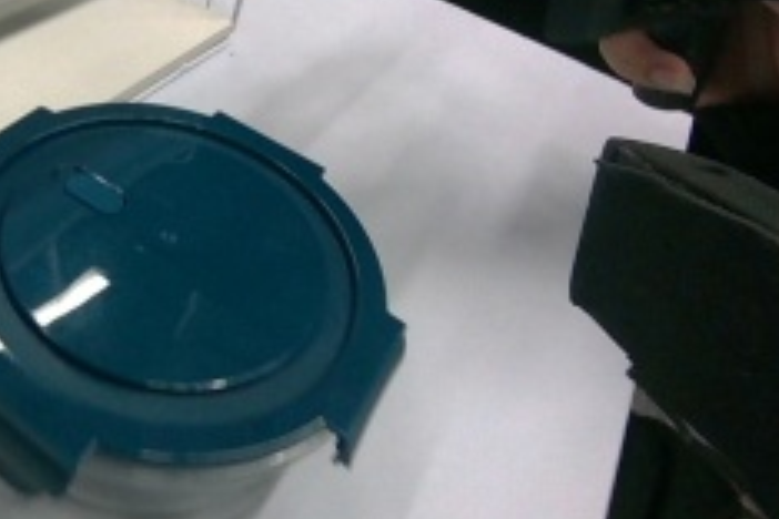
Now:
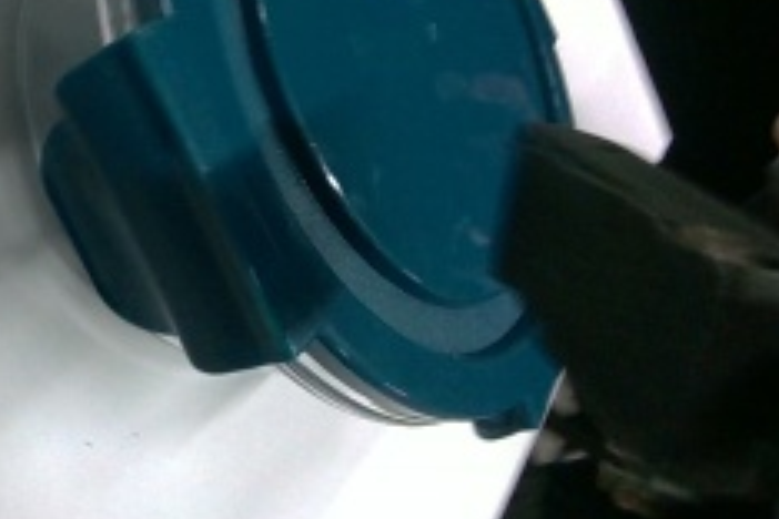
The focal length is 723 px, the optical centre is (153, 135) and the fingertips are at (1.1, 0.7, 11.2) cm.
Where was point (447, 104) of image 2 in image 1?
[195, 270]
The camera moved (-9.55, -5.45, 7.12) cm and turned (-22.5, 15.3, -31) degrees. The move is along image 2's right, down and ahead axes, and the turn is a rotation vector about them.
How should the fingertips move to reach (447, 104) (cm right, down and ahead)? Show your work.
Match in image 1: (195, 270)
Lens distortion: small
With the camera's turn undone = (195, 270) rotated by (22.5, -15.3, 31) degrees = (6, -57)
Shift in x = 6 - 447 = -441 px
Pixels from centre = 6 - 153 = -147 px
Depth = (focal length * move right - pixels from centre * move ahead) / shift = (723 * (-9.55) - (-147) * 7.12) / (-441) = (-6904.65 - (-1046.64)) / (-441) = -5858.01 / (-441) = 13.3 cm
Right of the camera = (x - centre x) * depth / focal length = (447 - 153) * 13.3 / 723 = 5.4 cm
Down from the camera = (y - centre y) * depth / focal length = (104 - 135) * 13.3 / 723 = -0.6 cm
Offset = (right, down, depth) - fingertips = (5.4, -0.6, 13.3) - (1.1, 0.7, 11.2) = (4.3, -1.3, 2.1) cm
Would the fingertips close on that exact spot? no
